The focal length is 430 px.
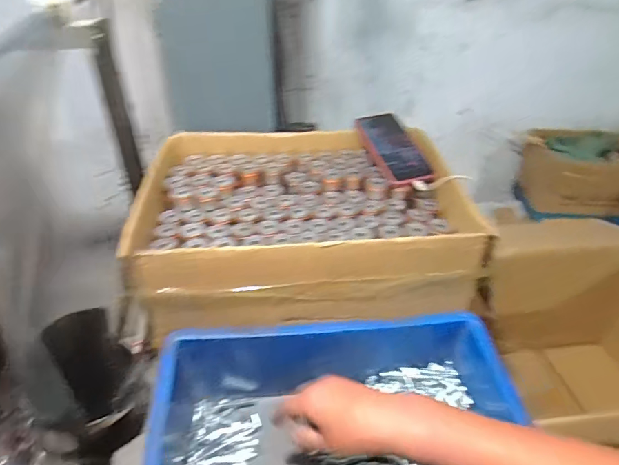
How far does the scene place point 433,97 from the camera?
131.5cm

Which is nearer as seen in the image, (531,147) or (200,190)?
(200,190)

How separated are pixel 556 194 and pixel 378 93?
0.65 meters

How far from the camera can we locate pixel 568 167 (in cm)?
131.2

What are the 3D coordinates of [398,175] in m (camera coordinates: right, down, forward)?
(0.141, -0.090, 0.690)

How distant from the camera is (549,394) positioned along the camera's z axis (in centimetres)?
89.8

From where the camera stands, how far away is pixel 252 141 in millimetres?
764

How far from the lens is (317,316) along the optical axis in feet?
1.84

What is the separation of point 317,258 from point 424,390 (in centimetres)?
25.6

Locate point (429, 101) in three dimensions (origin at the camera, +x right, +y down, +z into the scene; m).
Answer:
(0.363, -0.399, 1.319)

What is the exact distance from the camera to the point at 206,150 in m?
0.73

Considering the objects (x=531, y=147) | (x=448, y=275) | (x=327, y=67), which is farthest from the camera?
(x=531, y=147)

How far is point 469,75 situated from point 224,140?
88.1 centimetres

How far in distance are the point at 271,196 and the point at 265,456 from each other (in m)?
0.37

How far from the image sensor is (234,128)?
2.514 ft

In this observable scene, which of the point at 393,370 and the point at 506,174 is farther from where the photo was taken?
the point at 506,174

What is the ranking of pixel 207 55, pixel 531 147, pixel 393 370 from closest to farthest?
pixel 393 370
pixel 207 55
pixel 531 147

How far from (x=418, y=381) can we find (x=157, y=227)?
16.92 inches

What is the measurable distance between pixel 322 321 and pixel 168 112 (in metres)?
0.43

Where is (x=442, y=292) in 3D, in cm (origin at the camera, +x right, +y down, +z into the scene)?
(17.4, 7.8, 56.7)

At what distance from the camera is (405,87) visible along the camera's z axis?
129.7 cm

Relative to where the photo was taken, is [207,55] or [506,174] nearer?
[207,55]

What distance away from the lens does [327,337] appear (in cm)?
64.2
